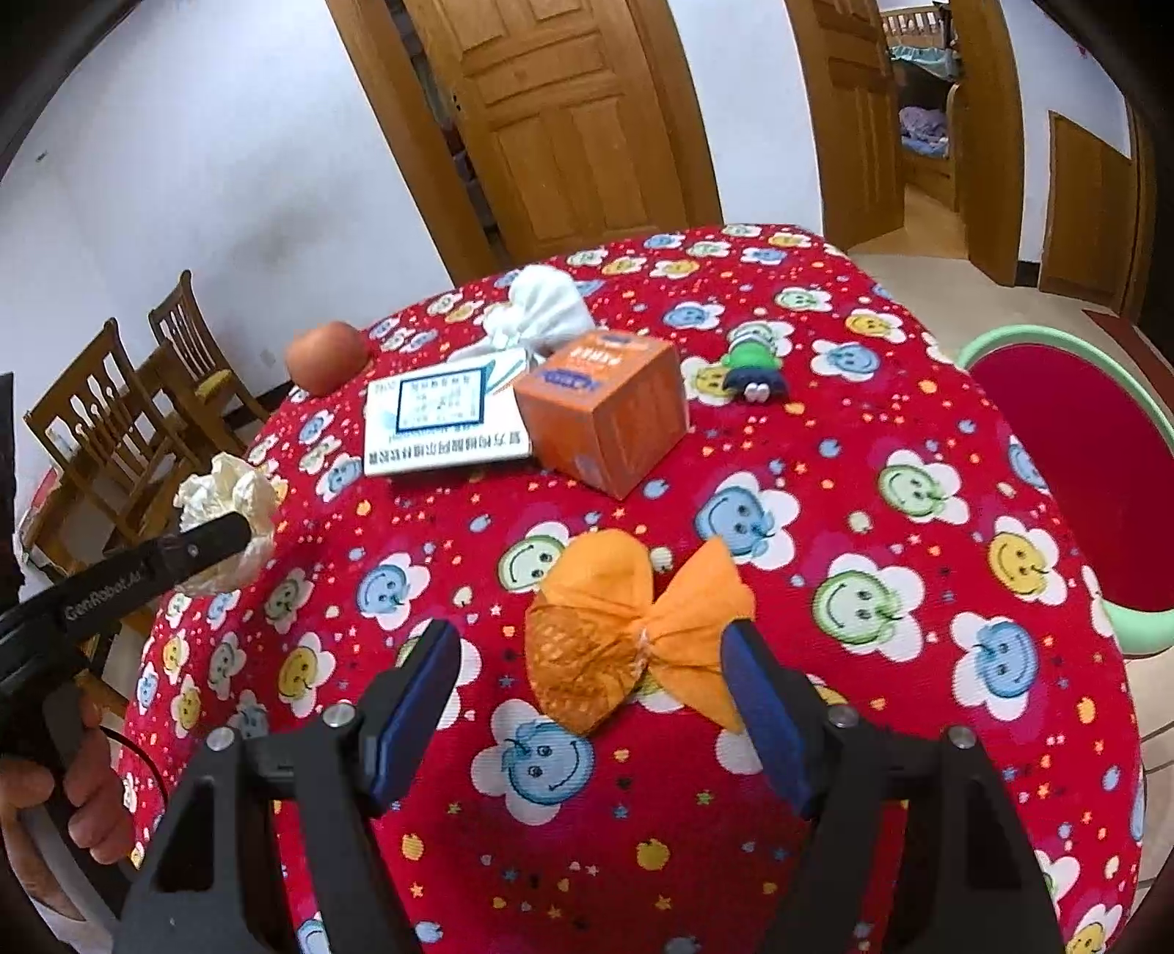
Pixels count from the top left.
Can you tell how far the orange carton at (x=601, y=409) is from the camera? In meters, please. Approximately 0.144 m
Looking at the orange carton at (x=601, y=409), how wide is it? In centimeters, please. Approximately 6.9 cm
